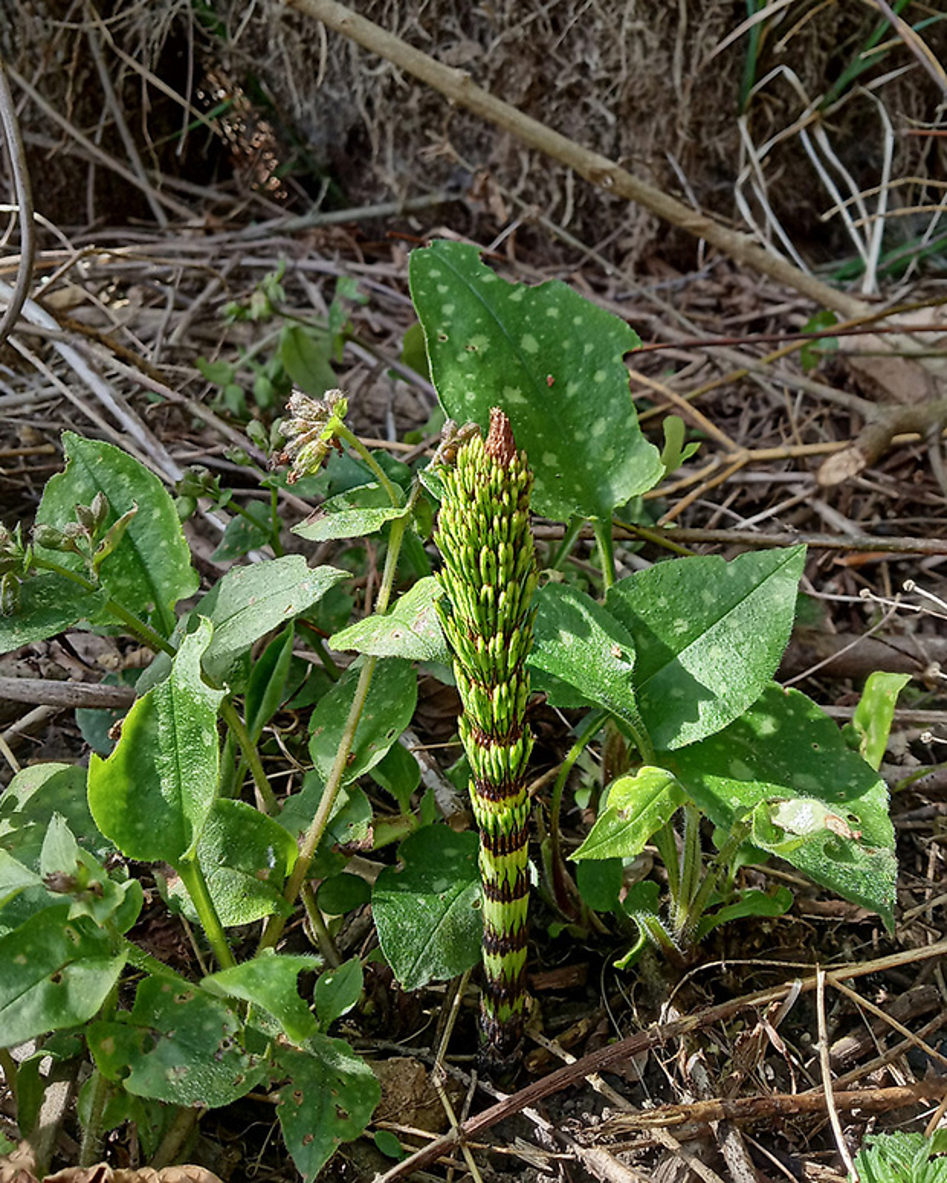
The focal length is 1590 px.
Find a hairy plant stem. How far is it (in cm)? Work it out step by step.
Location: (353, 718)
Endpoints: (271, 947), (417, 489)
Size in the image = sqrt((417 - 271)^2 + (947 - 489)^2) = 481 px
True size ≈ 15.0 cm
Distance = focal length * true size / size in the image = 1590 * 15.0 / 481 = 49.6 cm
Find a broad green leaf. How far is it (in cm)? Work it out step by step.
Location: (536, 377)
Endpoints: (426, 249), (637, 493)
Size in the image = sqrt((637 - 426)^2 + (493 - 249)^2) = 323 px
True size ≈ 11.2 cm
Distance = focal length * true size / size in the image = 1590 * 11.2 / 323 = 55.1 cm
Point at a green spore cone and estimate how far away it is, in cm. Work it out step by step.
Location: (495, 696)
Endpoints: (491, 412), (509, 1067)
Size in the image = sqrt((509 - 491)^2 + (1067 - 412)^2) = 655 px
True size ≈ 18.2 cm
Distance = focal length * true size / size in the image = 1590 * 18.2 / 655 = 44.2 cm
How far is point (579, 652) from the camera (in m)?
0.49
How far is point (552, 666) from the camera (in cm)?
49.3
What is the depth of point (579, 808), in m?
0.60
